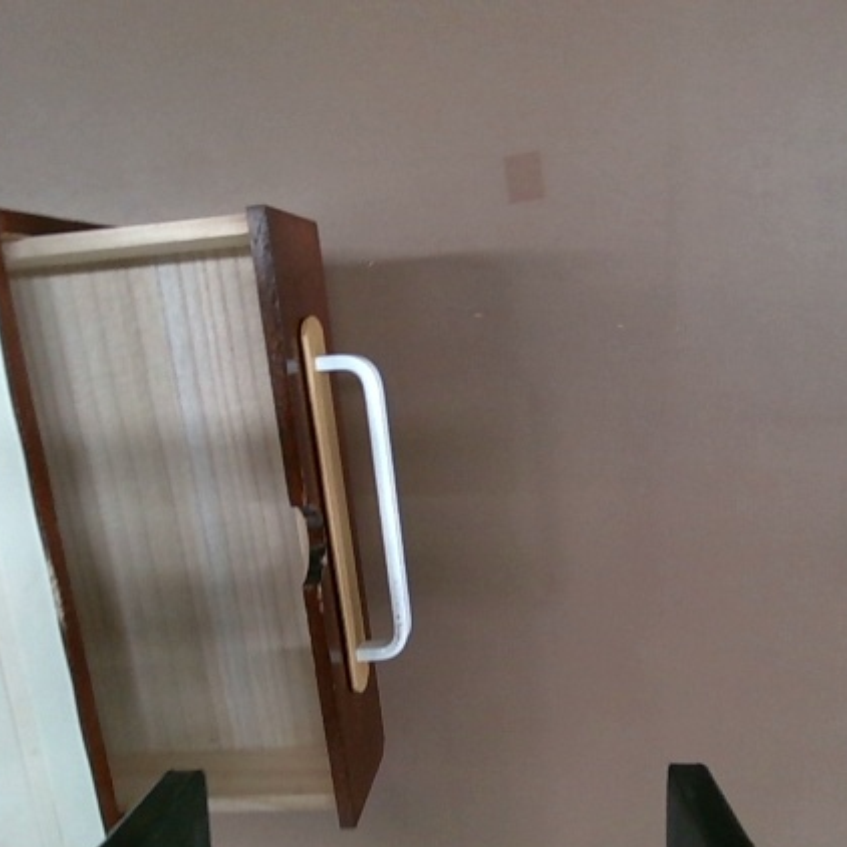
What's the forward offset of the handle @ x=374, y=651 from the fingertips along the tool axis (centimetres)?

Around 25.2 centimetres to go.

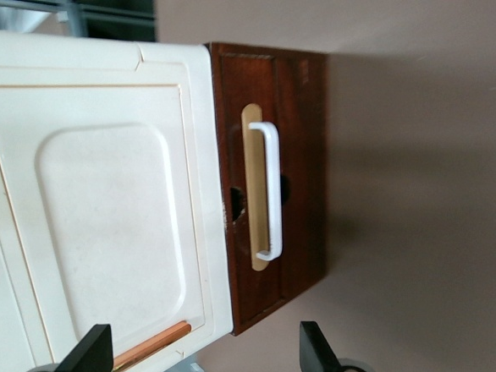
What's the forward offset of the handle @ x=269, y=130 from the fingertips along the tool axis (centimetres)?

Around 22.1 centimetres to go.

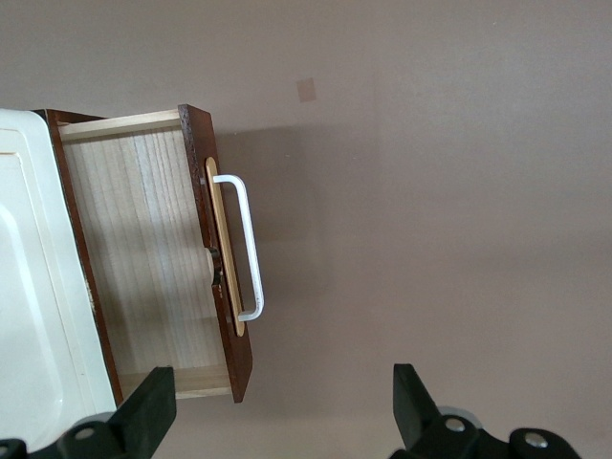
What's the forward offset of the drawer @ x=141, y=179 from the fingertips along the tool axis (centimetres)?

Around 25.6 centimetres to go.

